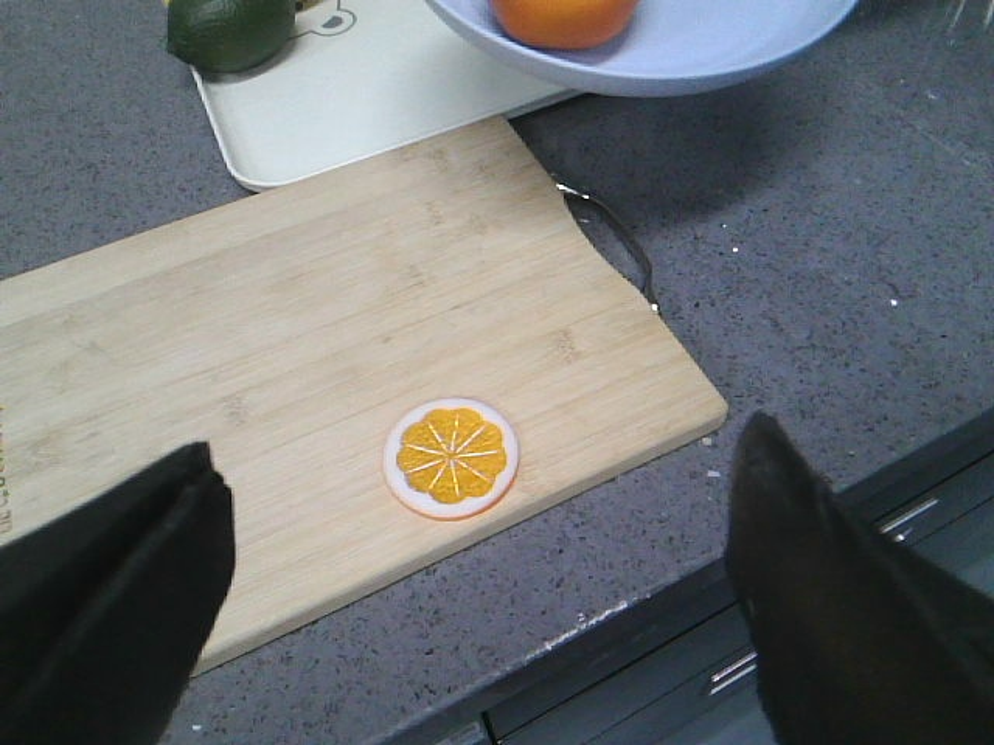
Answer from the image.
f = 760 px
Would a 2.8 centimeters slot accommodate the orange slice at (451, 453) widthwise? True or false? False.
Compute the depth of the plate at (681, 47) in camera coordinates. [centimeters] 38.5 centimeters.
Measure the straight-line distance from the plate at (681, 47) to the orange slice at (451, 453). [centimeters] 23.3 centimeters.
